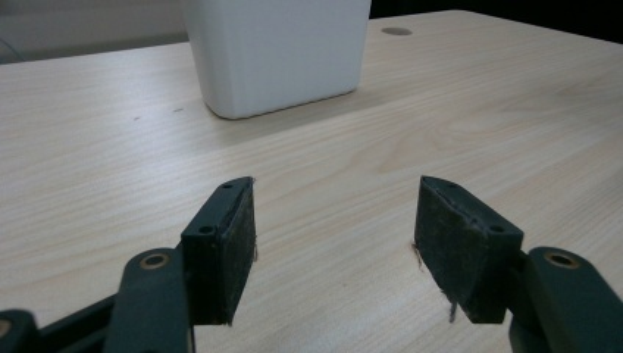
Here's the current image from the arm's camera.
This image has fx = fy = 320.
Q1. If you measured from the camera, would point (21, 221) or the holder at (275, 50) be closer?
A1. point (21, 221)

